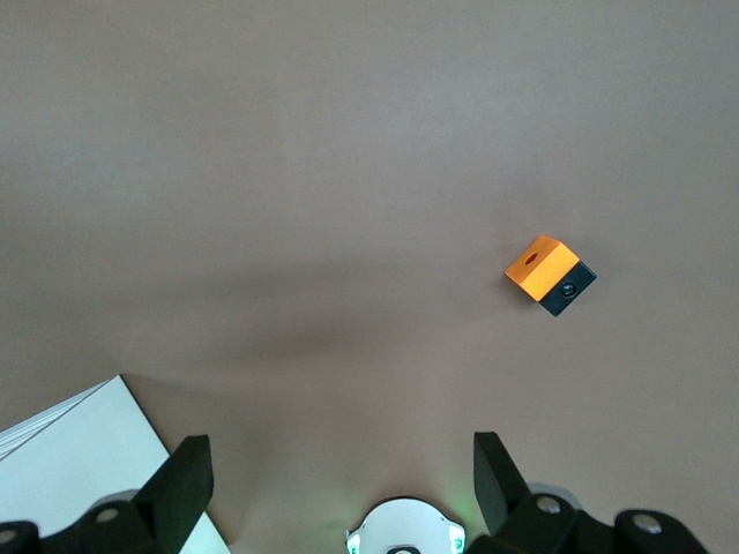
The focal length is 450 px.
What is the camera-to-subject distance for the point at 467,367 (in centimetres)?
65.3

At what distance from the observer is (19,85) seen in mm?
580

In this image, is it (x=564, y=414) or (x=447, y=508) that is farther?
(x=447, y=508)

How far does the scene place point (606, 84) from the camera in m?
0.56

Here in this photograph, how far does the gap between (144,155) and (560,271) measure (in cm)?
56.0

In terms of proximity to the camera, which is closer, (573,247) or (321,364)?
(573,247)

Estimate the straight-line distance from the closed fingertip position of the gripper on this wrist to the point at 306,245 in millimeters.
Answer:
474

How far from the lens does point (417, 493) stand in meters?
0.71

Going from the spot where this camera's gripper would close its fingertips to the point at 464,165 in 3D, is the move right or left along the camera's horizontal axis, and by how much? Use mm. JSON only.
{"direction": "right", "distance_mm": 132}

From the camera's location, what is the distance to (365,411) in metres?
0.68

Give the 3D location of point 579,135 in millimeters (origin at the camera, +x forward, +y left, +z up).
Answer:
(572, -266, 185)

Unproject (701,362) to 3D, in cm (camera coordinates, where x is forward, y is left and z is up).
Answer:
(63.9, -47.5, -12.2)

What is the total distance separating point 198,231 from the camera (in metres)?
0.62

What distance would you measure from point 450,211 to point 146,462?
0.56 metres

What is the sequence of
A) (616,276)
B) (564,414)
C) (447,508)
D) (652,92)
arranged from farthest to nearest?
(447,508)
(564,414)
(616,276)
(652,92)

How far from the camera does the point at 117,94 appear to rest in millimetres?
579

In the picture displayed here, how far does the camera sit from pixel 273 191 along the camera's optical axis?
602 millimetres

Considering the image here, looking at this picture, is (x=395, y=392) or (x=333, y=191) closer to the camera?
(x=333, y=191)

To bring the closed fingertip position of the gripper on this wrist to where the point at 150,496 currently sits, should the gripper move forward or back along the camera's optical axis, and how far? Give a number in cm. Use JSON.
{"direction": "back", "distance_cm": 4.9}

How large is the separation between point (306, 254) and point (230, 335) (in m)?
0.17

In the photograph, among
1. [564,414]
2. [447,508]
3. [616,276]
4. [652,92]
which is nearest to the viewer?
[652,92]

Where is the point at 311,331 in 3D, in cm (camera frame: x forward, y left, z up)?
(64.7, 8.8, -7.7)

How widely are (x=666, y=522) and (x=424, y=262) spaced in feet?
1.74

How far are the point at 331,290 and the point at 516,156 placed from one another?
0.31m

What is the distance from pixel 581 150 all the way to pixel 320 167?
341 millimetres

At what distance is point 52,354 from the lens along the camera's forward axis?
2.193 ft

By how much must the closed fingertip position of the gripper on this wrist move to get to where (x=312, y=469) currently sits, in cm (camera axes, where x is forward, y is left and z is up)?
(53.7, 8.4, -24.0)
